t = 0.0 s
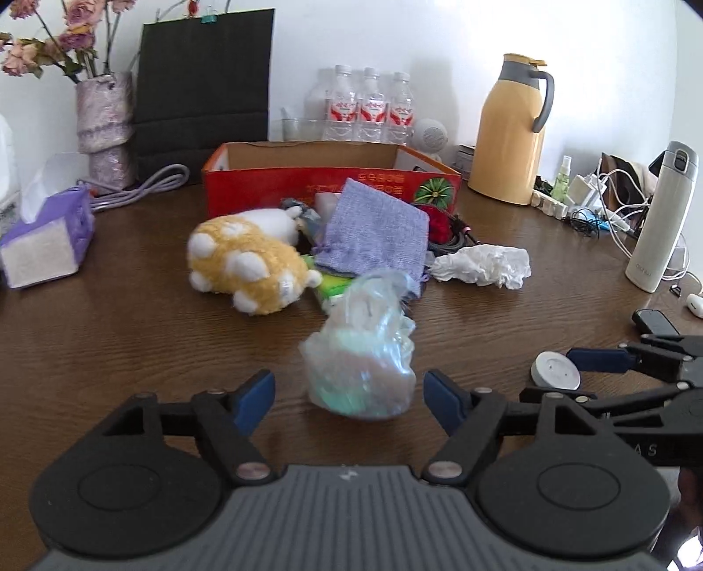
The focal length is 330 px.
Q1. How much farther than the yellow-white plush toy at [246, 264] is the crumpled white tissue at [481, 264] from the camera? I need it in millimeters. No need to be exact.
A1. 81

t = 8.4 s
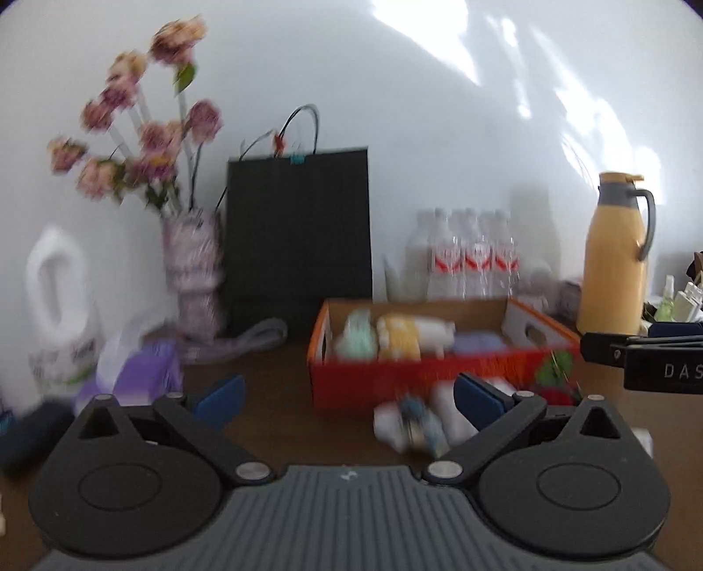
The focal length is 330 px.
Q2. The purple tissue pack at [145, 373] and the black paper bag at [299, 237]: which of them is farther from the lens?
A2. black paper bag

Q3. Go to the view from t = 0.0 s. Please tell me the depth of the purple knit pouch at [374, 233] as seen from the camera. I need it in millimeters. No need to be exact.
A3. 290

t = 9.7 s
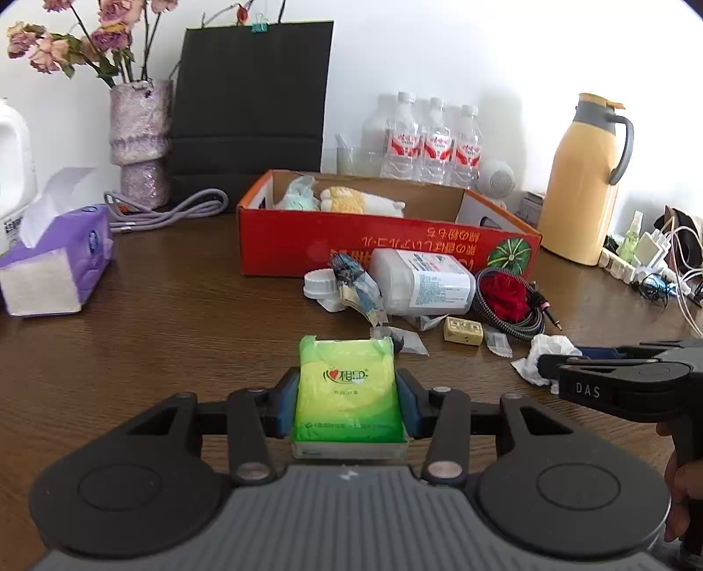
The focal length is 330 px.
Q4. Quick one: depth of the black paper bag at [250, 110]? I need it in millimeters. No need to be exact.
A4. 426

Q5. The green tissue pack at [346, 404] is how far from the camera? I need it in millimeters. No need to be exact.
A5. 129

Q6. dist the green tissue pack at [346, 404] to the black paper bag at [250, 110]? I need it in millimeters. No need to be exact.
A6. 465

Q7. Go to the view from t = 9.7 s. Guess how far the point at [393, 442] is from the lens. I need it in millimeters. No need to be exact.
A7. 120

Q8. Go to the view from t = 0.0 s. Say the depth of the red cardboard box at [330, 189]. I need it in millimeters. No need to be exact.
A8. 366

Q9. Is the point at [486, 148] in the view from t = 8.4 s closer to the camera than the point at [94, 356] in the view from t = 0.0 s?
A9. No

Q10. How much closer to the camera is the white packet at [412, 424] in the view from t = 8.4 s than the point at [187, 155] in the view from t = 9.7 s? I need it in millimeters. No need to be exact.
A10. 180

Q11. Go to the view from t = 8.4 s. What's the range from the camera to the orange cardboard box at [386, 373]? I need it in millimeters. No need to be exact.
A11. 320

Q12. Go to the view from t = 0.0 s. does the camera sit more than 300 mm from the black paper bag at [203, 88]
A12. Yes

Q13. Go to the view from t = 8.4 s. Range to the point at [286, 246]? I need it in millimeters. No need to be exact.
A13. 529

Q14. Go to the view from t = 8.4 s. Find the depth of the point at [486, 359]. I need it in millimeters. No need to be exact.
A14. 319

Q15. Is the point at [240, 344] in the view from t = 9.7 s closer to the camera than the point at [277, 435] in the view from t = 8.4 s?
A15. Yes

